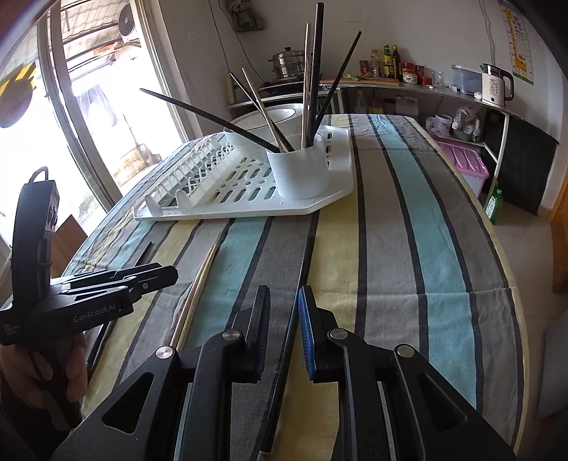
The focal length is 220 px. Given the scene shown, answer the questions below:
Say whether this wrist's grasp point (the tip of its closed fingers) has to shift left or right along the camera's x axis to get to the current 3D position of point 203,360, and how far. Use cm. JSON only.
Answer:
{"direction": "left", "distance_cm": 2.7}

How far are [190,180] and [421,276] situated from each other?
392 mm

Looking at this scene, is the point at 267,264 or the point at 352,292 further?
the point at 267,264

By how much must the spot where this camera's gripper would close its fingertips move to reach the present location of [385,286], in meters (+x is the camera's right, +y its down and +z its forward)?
(0.084, 0.003, 0.034)

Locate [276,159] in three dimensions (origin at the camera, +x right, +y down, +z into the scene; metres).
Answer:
(-0.007, -0.084, 0.223)

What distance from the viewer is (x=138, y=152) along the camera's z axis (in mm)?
2952

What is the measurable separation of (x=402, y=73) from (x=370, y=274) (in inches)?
59.48

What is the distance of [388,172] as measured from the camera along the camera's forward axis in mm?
277

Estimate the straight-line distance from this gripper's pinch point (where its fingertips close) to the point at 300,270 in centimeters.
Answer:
6.8

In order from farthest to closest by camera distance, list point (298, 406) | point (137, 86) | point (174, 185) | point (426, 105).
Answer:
point (137, 86) > point (426, 105) > point (174, 185) > point (298, 406)

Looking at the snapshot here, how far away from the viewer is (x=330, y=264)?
0.193 m

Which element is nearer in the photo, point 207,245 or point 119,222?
point 207,245

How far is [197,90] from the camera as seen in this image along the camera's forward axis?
1010 millimetres

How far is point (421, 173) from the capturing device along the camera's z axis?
0.261 meters

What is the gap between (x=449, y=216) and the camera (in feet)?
0.640

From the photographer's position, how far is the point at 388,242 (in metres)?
0.194

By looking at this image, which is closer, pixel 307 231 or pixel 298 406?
pixel 298 406

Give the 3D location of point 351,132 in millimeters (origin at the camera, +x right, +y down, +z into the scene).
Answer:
(146, -221, 405)

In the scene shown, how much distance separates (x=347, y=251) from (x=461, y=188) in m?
0.206

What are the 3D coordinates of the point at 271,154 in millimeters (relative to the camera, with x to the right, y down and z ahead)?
(-11, -90, 223)

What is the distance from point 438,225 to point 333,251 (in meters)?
0.123

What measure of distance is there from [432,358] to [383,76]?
1.591 meters

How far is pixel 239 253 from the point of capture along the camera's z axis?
0.741 ft

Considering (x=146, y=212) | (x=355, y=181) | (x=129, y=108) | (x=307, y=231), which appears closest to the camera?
(x=307, y=231)

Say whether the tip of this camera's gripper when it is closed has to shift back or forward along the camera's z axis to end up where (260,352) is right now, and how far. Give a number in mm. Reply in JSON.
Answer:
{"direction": "back", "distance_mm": 56}

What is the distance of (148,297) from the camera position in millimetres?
207

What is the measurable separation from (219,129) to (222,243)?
1.290 meters
